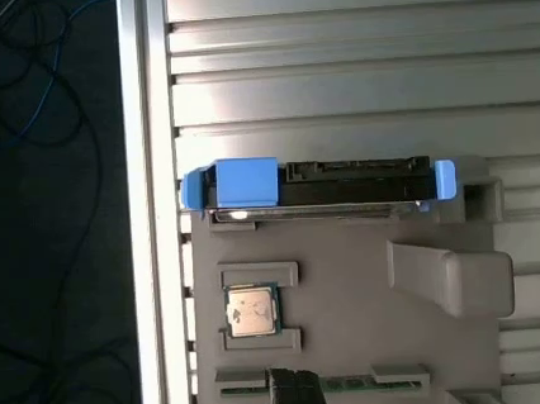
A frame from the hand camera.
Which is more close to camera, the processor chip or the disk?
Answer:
disk
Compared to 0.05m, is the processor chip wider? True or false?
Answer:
false
